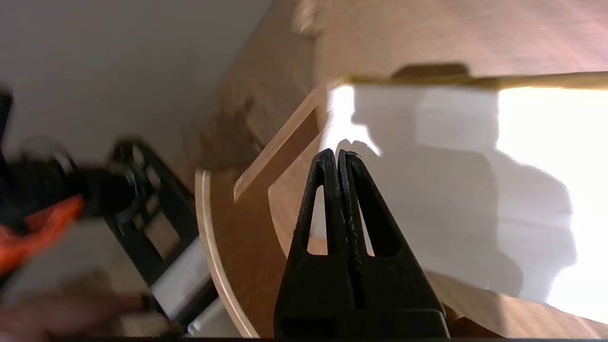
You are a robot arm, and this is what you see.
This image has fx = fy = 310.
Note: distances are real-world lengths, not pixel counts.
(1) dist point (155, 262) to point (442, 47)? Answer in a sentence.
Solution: A string stretched from point (155, 262) to point (442, 47) would measure 49.6cm.
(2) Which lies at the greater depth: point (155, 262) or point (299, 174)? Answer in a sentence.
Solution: Between point (155, 262) and point (299, 174), the one lying at greater depth is point (155, 262).
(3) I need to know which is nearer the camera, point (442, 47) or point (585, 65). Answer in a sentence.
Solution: Of point (442, 47) and point (585, 65), nearest the camera position is point (585, 65).
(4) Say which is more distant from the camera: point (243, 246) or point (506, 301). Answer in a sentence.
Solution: Of the pair point (243, 246) and point (506, 301), the one farther out is point (243, 246).
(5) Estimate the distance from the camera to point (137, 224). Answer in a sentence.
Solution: The depth of point (137, 224) is 51.1cm.
